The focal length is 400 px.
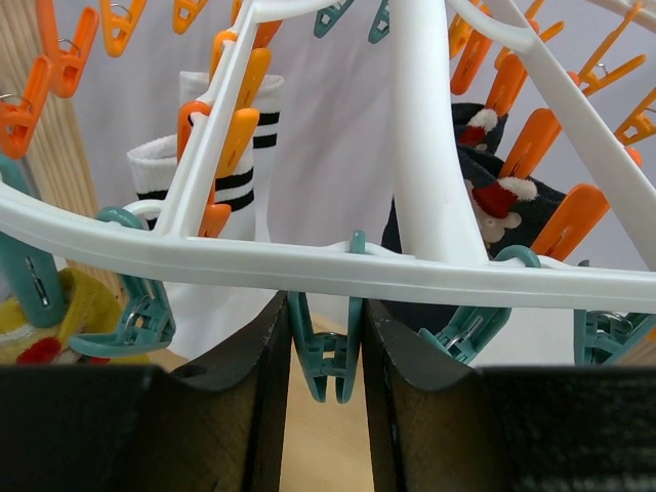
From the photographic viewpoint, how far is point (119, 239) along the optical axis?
0.100 m

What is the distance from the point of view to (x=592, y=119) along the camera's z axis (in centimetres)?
17.4

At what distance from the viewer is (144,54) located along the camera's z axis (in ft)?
1.549

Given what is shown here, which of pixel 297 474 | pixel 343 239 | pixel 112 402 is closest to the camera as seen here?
pixel 112 402

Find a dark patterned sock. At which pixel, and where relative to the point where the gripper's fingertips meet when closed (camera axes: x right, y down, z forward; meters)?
(490,195), offset (0.099, -0.051, 0.095)

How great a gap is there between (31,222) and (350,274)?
3.29 inches

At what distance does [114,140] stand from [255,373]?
1.932 ft

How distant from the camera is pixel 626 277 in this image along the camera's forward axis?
117 millimetres

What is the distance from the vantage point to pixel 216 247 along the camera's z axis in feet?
0.337

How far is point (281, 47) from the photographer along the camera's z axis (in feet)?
1.510

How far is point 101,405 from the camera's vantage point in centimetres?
3.2

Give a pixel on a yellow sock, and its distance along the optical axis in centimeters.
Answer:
(72,308), 17.0 centimeters

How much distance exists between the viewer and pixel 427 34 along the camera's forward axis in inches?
5.99

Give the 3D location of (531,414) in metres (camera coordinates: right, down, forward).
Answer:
(0.016, 0.013, 0.032)

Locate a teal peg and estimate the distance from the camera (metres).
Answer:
[326, 361], 0.132 metres

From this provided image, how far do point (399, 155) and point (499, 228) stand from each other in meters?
0.142

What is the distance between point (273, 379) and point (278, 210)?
0.541 m

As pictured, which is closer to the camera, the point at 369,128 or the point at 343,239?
the point at 369,128

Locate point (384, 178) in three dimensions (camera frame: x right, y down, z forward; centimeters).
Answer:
(7.4, -9.8, 55.4)

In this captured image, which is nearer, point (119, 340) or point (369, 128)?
point (119, 340)
